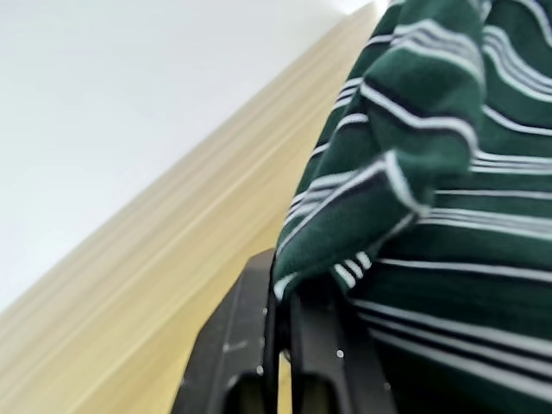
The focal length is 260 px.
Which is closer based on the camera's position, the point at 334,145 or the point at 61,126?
the point at 334,145

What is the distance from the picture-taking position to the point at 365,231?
0.057m

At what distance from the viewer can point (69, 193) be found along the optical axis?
0.455 m

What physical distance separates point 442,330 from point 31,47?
22.73 inches

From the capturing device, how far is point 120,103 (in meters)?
0.451

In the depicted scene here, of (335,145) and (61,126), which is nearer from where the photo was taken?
(335,145)

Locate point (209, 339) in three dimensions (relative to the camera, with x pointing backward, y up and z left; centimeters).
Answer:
(-5.4, -2.4, 1.4)

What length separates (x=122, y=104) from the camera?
1.482 ft

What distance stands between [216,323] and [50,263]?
0.585 m

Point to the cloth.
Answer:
[431, 216]

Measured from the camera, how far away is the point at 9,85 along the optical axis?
37.0cm

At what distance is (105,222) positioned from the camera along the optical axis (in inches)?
19.55

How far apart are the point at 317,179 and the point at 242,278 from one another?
0.099 feet

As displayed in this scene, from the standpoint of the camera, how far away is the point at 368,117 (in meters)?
0.064

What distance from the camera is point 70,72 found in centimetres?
40.3

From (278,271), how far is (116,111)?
52.0 cm

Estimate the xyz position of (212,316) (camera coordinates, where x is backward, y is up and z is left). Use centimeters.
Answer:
(-5.6, -2.0, 1.4)
